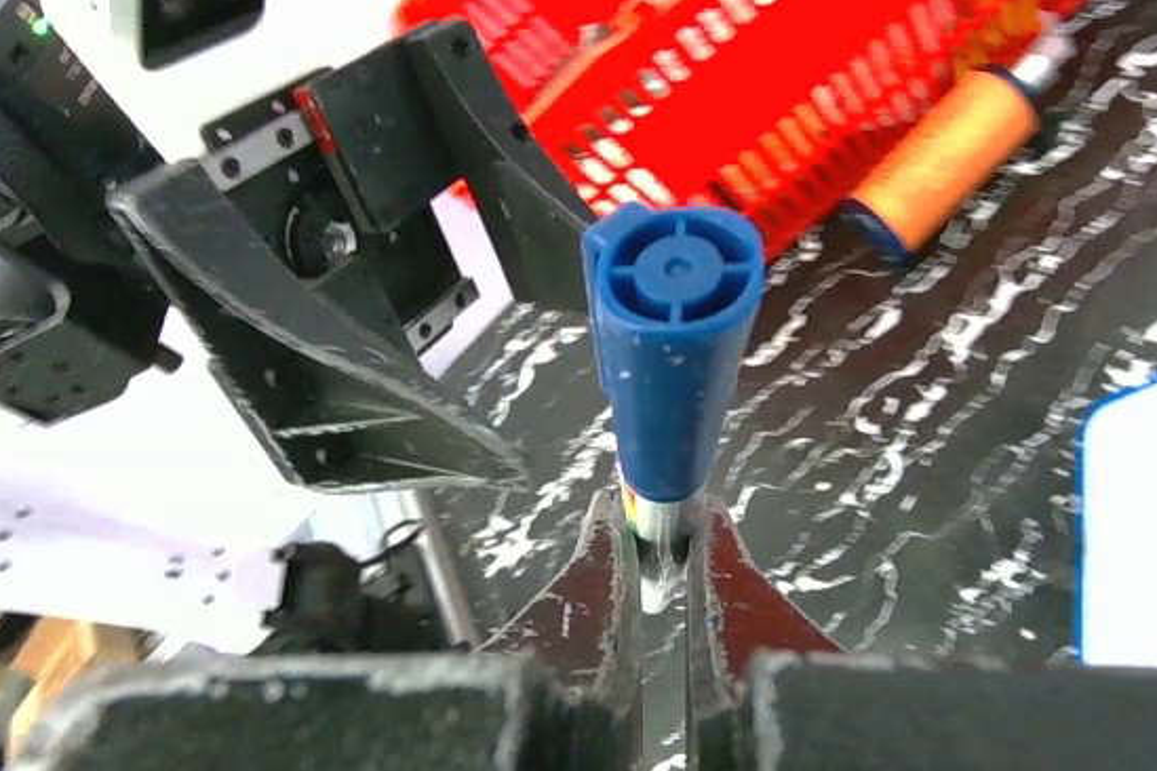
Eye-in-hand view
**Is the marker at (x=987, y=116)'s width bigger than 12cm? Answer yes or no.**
No

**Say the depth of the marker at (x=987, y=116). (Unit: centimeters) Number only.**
53

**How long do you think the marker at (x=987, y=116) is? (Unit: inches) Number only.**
7

